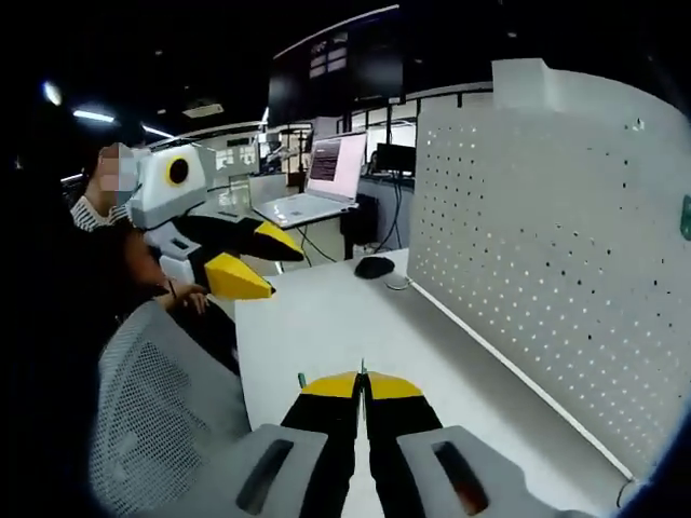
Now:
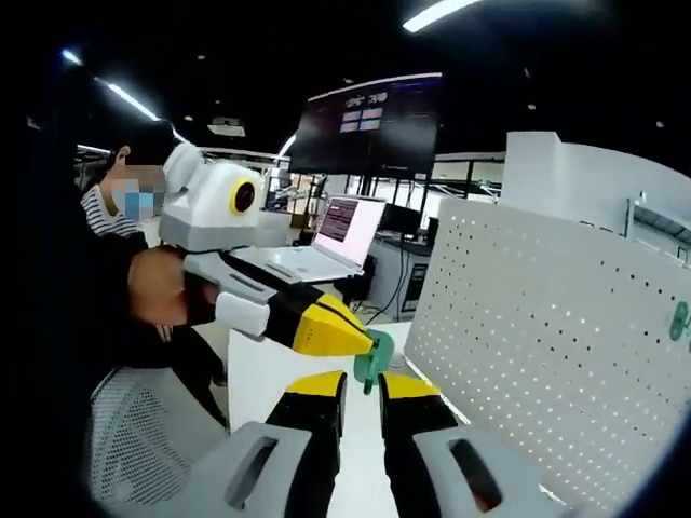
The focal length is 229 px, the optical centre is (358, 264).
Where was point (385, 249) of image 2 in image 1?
[383, 187]
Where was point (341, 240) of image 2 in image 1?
[331, 178]
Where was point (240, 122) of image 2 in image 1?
[215, 100]
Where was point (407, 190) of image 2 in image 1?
[399, 129]
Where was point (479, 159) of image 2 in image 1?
[467, 90]
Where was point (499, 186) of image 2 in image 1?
hidden
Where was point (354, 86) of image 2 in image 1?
[315, 34]
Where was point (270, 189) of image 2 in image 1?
[261, 155]
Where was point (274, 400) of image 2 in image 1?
[280, 338]
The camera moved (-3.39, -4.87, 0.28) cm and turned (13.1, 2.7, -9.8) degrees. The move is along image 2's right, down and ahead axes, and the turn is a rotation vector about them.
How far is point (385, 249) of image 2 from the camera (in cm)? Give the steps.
In image 1: (383, 187)
Lens distortion: small
Corrected for the turn = (383, 187) rotated by (-13.1, -2.7, 9.8) degrees = (379, 246)
Disparity in x = 379 − 385 = -6 px, too small to triangulate
Depth ≈ 256.9 cm
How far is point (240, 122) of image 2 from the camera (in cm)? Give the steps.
In image 1: (215, 100)
Lens distortion: too large to triangulate
Depth ≈ 358.0 cm
